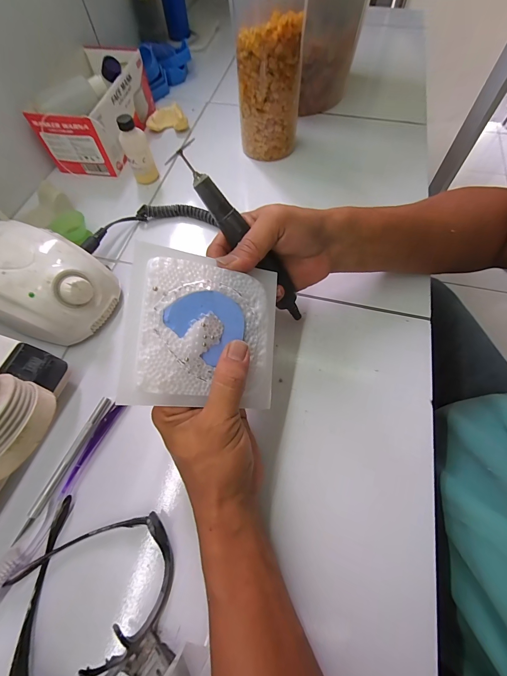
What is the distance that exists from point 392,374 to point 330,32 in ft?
1.782

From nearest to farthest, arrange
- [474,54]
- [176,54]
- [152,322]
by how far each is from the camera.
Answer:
1. [152,322]
2. [176,54]
3. [474,54]

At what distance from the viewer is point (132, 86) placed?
47.6cm

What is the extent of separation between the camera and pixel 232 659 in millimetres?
181

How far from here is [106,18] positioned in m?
0.598

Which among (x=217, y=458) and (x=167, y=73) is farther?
(x=167, y=73)

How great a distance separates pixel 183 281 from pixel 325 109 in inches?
20.58

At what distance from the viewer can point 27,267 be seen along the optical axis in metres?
0.296

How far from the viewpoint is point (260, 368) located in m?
0.253

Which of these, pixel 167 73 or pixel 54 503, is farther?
pixel 167 73

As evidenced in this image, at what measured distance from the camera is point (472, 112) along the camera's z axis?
44.82 inches

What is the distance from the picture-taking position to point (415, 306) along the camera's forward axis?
0.352 meters

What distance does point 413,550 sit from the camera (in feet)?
0.812

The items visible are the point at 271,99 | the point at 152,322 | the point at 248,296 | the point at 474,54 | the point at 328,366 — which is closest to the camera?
the point at 152,322

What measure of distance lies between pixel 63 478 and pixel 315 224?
1.076ft

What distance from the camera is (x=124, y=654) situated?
0.689 ft

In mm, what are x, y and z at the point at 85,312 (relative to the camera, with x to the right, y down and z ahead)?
(-182, -28, 321)

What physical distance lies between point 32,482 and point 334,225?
1.223 feet

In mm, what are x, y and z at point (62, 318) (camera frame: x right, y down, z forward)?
(-199, -20, 308)

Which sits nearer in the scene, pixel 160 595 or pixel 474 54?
pixel 160 595

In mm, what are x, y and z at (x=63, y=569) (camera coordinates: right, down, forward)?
(-158, 193, 246)

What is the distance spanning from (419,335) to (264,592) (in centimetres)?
28.5

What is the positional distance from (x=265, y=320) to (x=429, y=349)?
0.198 m
